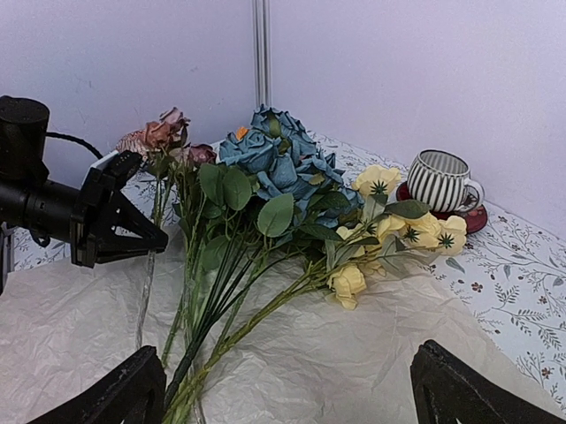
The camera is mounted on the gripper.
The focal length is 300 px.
**Question:** Relative to the mug, is a leftward gripper move in the camera view a move away from or toward it?
A) toward
B) away from
**Answer:** B)

**Question:** If the gripper was sweeping rightward in the camera view to line up with the mug and stopped now, which describes its error, stopped short or overshot?
A) stopped short
B) overshot
**Answer:** A)

